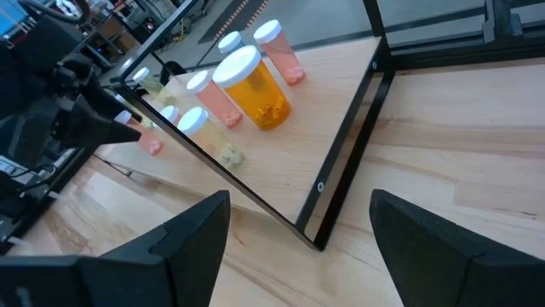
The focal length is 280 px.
Can you tell me how I should move the hand, sideways, vertically and forward or back, to get to the larger-capped orange bottle near (x=255, y=85)? Answer: Left 2.2 cm, then up 2.9 cm, then forward 12.0 cm
